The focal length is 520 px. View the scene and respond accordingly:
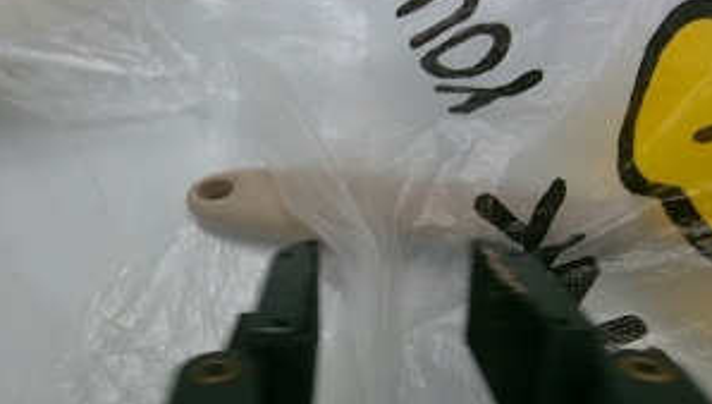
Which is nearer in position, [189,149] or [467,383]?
[467,383]

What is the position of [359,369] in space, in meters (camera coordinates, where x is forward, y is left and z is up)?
(0.118, -0.001, -0.039)

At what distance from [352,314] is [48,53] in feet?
0.536

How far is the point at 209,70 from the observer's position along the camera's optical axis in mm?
206

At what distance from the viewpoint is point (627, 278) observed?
126 mm

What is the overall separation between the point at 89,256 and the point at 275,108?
0.082 m

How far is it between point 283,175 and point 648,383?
0.126 metres

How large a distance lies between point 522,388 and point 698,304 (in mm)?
70

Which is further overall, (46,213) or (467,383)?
(46,213)

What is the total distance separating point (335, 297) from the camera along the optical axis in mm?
136

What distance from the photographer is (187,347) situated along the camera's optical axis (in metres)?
0.141

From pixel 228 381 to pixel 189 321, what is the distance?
9.1 centimetres

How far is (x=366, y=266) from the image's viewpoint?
0.138 m

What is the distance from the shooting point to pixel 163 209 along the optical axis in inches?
6.84

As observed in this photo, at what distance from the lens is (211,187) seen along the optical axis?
16.5cm

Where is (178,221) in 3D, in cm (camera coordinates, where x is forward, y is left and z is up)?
(17.0, 5.9, -0.6)

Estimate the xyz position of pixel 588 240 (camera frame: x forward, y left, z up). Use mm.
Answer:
(129, -58, -10)

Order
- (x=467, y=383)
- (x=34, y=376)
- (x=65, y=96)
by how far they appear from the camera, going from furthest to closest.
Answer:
(x=65, y=96)
(x=34, y=376)
(x=467, y=383)

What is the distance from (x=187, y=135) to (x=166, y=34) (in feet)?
0.164

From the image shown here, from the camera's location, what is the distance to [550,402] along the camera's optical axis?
6.5 centimetres

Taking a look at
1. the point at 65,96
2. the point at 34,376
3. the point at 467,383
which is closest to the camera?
the point at 467,383

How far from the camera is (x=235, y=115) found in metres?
0.192
